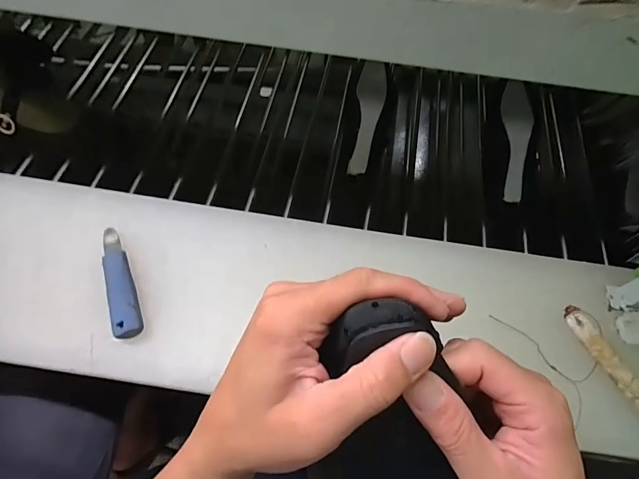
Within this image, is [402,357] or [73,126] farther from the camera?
[73,126]

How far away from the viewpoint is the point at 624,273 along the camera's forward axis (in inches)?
19.61

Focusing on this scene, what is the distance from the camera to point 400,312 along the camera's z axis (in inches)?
7.25

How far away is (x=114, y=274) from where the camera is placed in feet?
1.595

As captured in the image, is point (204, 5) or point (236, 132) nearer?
point (204, 5)

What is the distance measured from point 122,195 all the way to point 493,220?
58.1cm

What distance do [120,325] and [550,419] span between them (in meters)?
0.431

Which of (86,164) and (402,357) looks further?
(86,164)

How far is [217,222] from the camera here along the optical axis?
1.780ft

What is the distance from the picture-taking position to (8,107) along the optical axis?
24.73 inches

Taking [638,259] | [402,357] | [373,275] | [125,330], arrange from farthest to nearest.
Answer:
[638,259], [125,330], [373,275], [402,357]

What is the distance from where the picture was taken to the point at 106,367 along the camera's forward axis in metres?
0.443

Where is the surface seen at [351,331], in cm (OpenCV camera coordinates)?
(1.6, 4.6, 18.6)

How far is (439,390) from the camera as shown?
0.188 meters

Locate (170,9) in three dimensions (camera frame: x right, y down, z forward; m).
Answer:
(-0.129, -0.202, 0.339)

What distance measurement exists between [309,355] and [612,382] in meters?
0.437

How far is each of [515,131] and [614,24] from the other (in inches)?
13.63

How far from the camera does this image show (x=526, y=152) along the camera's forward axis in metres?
0.596

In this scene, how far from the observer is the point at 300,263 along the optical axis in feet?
1.754

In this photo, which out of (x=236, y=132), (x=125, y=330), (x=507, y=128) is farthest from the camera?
(x=236, y=132)

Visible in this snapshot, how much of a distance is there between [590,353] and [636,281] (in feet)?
0.383

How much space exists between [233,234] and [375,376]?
395 mm

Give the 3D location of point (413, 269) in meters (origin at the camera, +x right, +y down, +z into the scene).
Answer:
(0.140, 0.044, 0.542)
